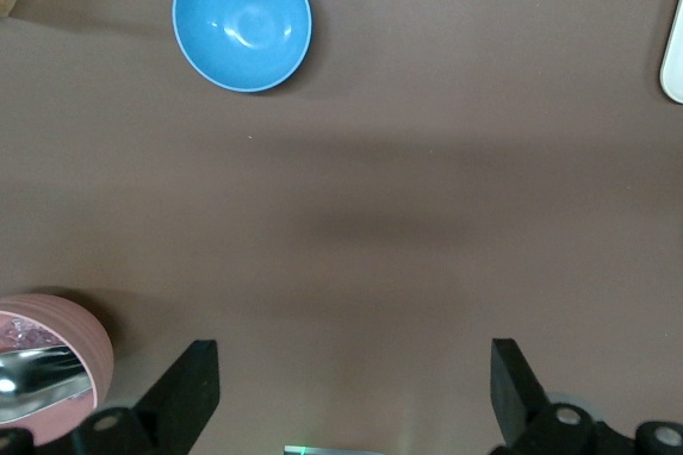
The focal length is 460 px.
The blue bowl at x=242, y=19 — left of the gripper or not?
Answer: yep
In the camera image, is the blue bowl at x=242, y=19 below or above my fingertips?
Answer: above
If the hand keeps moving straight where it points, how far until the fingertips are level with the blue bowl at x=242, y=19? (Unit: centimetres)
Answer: 33.0
